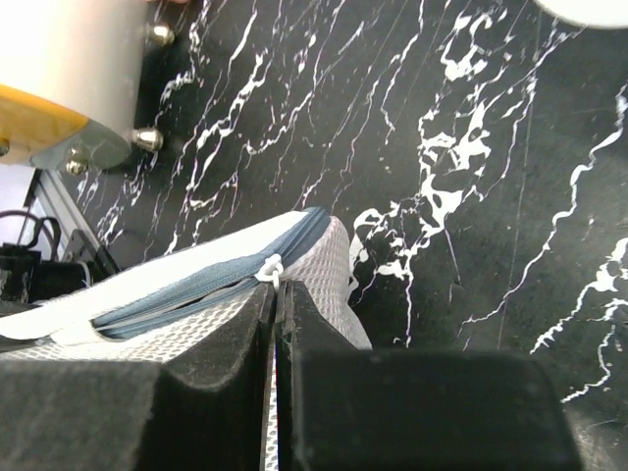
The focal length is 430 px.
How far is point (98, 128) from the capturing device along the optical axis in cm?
38.9

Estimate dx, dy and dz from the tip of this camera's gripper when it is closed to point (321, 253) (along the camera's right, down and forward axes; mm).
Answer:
(15, -12, 6)

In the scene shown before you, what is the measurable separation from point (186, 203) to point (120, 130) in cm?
9.8

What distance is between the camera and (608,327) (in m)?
0.194

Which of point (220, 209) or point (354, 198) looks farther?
point (220, 209)

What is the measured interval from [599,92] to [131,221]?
0.448 meters

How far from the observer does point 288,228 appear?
160 mm

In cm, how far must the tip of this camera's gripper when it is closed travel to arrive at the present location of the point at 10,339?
10.6

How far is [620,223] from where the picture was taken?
0.648 ft

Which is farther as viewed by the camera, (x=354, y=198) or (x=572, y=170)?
(x=354, y=198)

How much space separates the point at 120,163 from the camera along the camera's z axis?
1.564 feet

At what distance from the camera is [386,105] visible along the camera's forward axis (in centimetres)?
28.8

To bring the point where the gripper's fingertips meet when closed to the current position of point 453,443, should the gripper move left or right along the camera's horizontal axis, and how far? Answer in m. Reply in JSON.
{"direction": "right", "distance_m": 0.023}

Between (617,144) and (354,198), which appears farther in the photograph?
(354,198)

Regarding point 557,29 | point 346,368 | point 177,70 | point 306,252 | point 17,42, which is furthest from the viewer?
point 177,70

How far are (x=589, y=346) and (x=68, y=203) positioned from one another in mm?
653

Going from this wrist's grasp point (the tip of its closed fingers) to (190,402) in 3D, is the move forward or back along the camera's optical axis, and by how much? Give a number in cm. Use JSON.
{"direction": "back", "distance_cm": 10.6}

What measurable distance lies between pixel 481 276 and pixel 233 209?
0.718 ft

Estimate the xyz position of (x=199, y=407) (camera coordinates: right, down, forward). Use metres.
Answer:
(-0.012, 0.018, 0.044)

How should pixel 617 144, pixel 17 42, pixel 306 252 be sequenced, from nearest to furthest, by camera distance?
pixel 306 252, pixel 617 144, pixel 17 42

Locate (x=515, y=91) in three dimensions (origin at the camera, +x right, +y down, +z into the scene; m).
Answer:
(0.110, -0.079, 0.236)

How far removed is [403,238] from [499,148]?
0.074 m

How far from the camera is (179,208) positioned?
42.7cm

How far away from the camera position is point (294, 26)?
35.7cm

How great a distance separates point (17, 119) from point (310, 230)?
1.129ft

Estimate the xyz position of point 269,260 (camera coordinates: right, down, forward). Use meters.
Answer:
(-0.015, 0.009, 0.145)

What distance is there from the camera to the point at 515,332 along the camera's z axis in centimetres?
21.8
